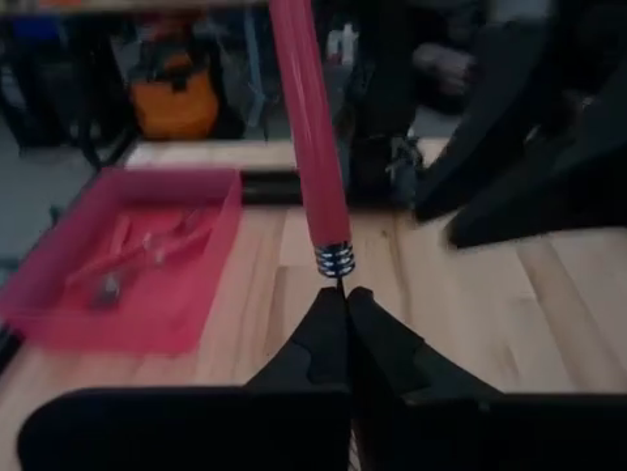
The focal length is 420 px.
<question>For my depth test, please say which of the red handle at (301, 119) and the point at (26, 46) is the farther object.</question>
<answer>The point at (26, 46)</answer>
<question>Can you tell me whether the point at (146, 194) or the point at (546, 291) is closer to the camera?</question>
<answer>The point at (546, 291)</answer>
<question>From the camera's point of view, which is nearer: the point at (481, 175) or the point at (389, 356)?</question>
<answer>The point at (389, 356)</answer>
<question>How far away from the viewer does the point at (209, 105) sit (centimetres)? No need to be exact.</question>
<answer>Roughly 237cm</answer>
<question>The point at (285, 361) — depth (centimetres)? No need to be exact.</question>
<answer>Roughly 7cm</answer>
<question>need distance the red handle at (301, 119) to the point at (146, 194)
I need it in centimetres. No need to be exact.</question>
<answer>Roughly 54cm</answer>
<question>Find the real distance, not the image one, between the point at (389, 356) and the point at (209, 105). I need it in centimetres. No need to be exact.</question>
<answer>Roughly 249cm</answer>
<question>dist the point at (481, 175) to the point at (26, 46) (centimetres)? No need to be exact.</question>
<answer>Roughly 318cm</answer>
